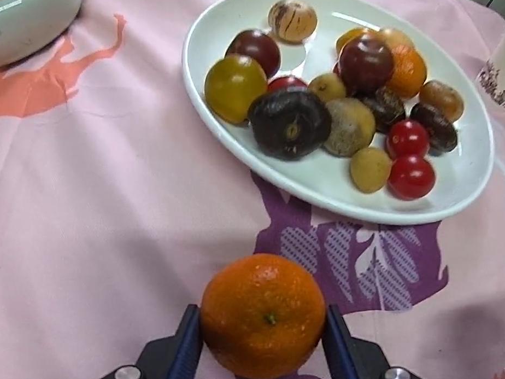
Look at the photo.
(1) Scrolling through this picture from its upper end, which of the orange at (262, 307) or the dark brown round fruit at (289, 120) do you come across first?
Solution: the dark brown round fruit
(2) If the image is read out row by row starting from the top, is the orange at (262, 307) reached after the dark brown round fruit at (289, 120)?
Solution: yes
